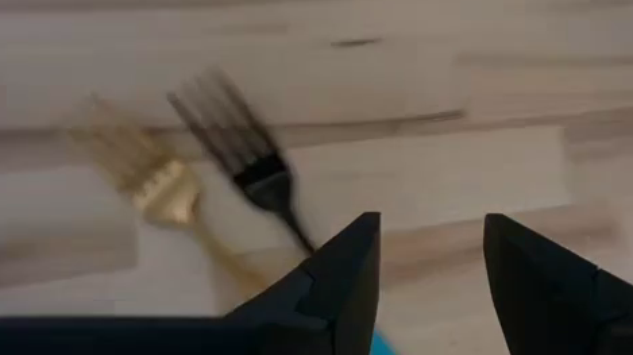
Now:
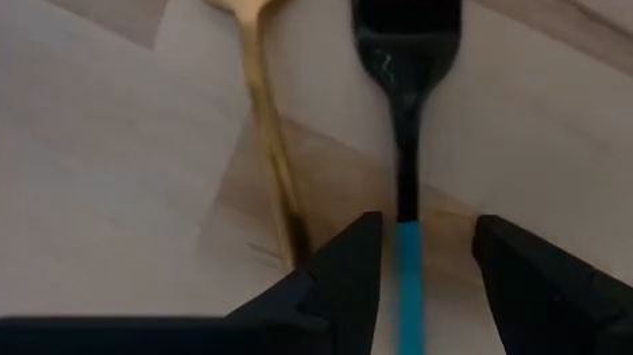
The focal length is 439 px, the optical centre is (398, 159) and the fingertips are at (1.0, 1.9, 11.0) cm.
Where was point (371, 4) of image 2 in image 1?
[239, 177]
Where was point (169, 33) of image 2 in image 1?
[145, 253]
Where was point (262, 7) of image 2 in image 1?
[191, 208]
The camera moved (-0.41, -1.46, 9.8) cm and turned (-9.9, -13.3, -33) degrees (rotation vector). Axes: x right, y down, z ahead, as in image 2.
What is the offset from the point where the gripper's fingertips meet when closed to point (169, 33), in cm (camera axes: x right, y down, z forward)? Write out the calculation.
Match in image 1: (145, 253)
Lens distortion: small
Corrected for the turn = (145, 253) rotated by (9.9, 13.3, 33) degrees = (273, 64)
Disparity in x = 273 − 169 = 104 px
Pixels from centre = 273 − 398 = -125 px
Depth = (focal length × move right − pixels from centre × move ahead) / disparity = (439 × (-0.41) − (-125) × 9.8) / 104 = (-179.99 − (-1225)) / 104 = 1045.01 / 104 = 10.0 cm
Right of the camera = (x − centre x) × depth / focal length = (169 − 398) × 10.0 / 439 = -5.2 cm
Down from the camera = (y − centre y) × depth / focal length = (33 − 159) × 10.0 / 439 = -2.9 cm
Offset = (right, down, depth) − fingertips = (-5.2, -2.9, 10.0) − (1.0, 1.9, 11.0) = (-6.2, -4.8, -1.0) cm
Between the fingers? no
